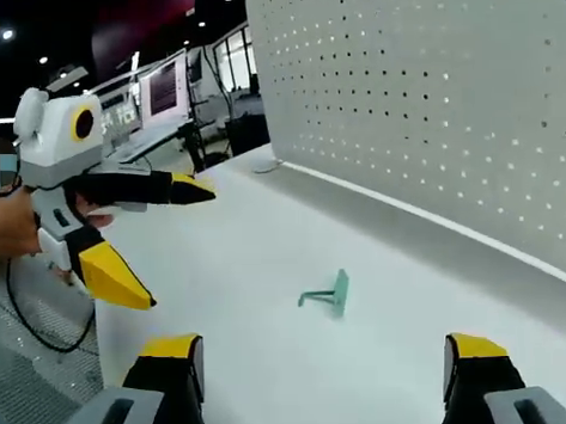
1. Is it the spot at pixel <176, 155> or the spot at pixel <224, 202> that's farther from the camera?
The spot at pixel <176, 155>.
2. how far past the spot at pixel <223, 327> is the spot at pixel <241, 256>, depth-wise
Approximately 8.6 centimeters.
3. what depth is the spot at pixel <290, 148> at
The spot at pixel <290, 148> sits about 48.0 centimeters away.
